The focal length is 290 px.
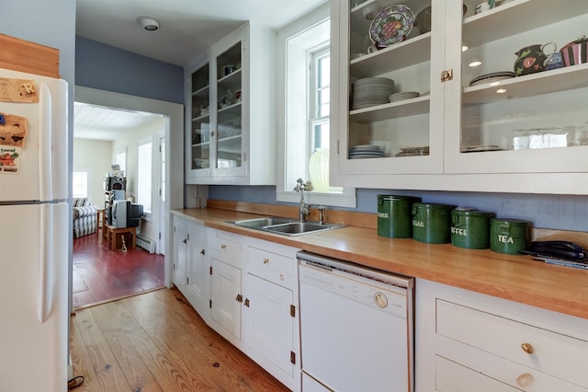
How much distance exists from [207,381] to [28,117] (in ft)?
5.30

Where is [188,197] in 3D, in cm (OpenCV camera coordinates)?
(-120, 2, 334)

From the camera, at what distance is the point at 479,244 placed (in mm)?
1272

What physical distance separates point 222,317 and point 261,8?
7.36 feet

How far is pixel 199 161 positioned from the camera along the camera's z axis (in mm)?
3047

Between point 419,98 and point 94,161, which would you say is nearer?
point 419,98

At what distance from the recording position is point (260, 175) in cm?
238

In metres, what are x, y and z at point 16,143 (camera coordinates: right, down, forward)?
(-1.08, -0.21, 1.14)

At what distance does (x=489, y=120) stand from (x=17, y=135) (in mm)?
1917

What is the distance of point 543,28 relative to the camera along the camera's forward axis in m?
1.18

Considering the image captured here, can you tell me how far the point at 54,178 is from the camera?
1.25 meters

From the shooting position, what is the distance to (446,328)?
99 centimetres

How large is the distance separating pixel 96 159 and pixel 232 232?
768 centimetres

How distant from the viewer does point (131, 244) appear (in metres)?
5.38

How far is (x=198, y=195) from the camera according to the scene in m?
3.41

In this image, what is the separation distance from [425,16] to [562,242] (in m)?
1.13

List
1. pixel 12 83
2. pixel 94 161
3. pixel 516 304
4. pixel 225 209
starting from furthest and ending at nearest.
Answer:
pixel 94 161 → pixel 225 209 → pixel 12 83 → pixel 516 304

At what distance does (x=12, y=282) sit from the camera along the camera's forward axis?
3.77 ft

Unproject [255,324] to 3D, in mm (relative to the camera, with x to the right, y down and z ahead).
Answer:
(-232, 781, 1783)

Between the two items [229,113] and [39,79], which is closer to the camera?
[39,79]

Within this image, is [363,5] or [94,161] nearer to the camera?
[363,5]

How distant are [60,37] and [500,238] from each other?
2.59 metres

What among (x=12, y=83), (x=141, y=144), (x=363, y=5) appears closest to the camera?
(x=12, y=83)
